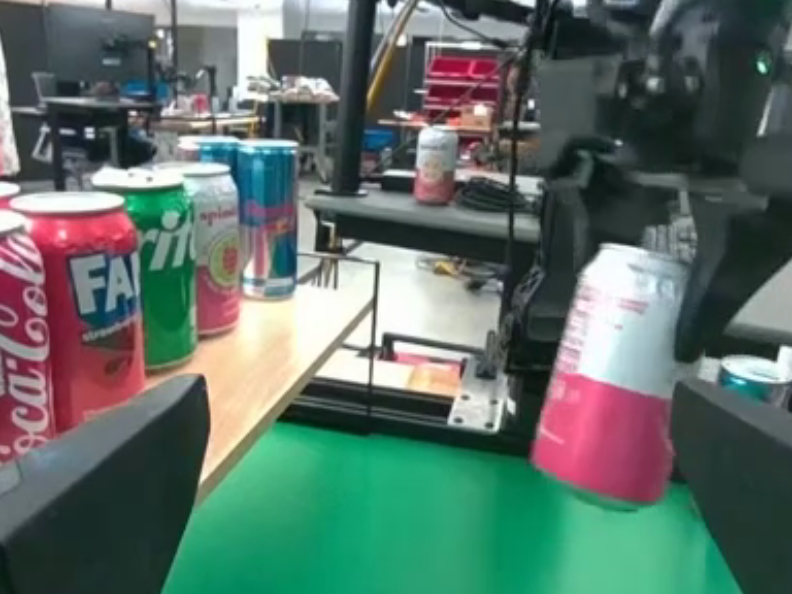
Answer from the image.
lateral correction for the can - Right
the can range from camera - 30.7 centimetres
